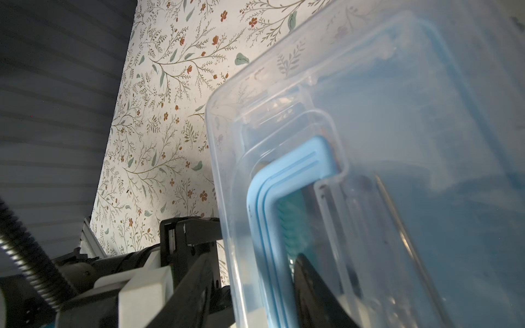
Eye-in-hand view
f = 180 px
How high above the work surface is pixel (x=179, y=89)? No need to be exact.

0 millimeters

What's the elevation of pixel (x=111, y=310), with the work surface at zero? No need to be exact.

171 millimeters

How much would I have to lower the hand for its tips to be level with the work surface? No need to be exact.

130 millimeters

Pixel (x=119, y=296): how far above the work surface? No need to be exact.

168 millimeters

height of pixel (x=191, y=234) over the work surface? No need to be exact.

101 millimeters

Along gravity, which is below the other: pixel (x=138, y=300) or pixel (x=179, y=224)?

pixel (x=179, y=224)

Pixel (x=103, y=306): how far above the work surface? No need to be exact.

173 millimeters

